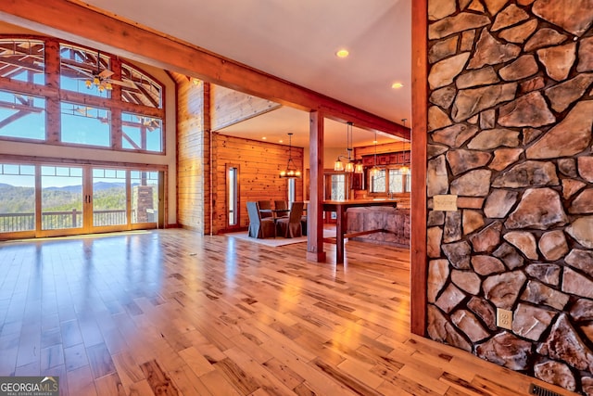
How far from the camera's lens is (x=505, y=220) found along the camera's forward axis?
1823mm

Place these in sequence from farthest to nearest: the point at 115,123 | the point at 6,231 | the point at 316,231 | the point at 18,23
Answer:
1. the point at 115,123
2. the point at 6,231
3. the point at 316,231
4. the point at 18,23

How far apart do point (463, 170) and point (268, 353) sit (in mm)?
1956

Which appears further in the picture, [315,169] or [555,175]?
[315,169]

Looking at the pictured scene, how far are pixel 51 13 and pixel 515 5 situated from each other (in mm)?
3662

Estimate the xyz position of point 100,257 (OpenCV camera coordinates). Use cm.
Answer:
(-357, 108, 494)

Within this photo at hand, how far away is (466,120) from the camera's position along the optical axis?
6.53 ft

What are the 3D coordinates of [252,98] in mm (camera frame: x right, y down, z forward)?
(-972, -2189, 5992)

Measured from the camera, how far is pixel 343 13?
2.58 m

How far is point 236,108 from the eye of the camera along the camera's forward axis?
6.70 metres

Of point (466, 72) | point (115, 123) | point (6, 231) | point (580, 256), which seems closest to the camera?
point (580, 256)

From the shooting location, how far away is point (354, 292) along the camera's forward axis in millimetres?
3172

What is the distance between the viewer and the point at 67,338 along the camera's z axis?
2162 mm

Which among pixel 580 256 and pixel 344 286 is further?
pixel 344 286

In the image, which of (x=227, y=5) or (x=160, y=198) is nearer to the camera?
(x=227, y=5)

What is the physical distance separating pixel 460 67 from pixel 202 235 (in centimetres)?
723

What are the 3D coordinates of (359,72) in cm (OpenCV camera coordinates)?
(90, -180, 389)

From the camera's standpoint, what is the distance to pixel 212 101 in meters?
7.85

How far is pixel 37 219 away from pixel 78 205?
92 cm

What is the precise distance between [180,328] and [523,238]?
8.75ft

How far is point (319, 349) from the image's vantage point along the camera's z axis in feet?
6.63

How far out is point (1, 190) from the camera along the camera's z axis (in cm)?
678

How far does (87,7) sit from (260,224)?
531 cm
